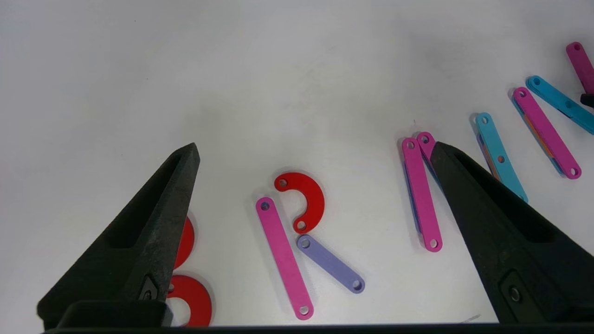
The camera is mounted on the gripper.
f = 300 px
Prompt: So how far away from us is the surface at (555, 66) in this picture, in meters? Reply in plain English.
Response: From where the picture was taken, the surface at (555, 66) is about 0.393 m away.

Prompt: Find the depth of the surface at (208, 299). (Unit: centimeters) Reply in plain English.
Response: The surface at (208, 299) lies at roughly 30.2 cm from the camera.

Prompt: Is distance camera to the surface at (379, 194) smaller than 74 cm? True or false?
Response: True

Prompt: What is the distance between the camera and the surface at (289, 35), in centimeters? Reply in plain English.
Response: In camera coordinates, the surface at (289, 35) has a depth of 36.4 cm.

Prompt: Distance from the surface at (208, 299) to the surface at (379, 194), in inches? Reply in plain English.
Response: A straight line from the surface at (379, 194) to the surface at (208, 299) would be 8.5 in long.

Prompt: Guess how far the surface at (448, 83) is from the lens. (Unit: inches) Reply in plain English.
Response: Along the camera's viewing axis, the surface at (448, 83) is 14.7 in out.

